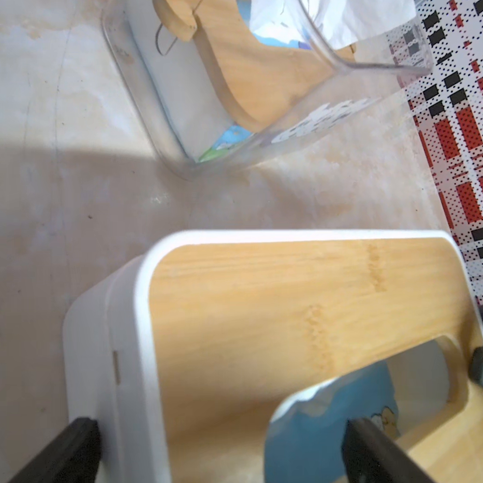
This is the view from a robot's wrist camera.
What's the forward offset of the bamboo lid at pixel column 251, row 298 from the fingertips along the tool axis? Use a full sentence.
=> The fingertips would come level with the bamboo lid at pixel column 251, row 298 after a forward move of 0.013 metres.
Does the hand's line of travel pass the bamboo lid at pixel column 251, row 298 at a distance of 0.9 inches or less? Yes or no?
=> No.
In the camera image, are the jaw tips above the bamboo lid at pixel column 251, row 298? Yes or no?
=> No.
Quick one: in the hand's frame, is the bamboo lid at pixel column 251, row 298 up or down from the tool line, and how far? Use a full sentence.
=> The gripper's vertical error to the bamboo lid at pixel column 251, row 298, expressed in its own frame, is 0.039 metres up.
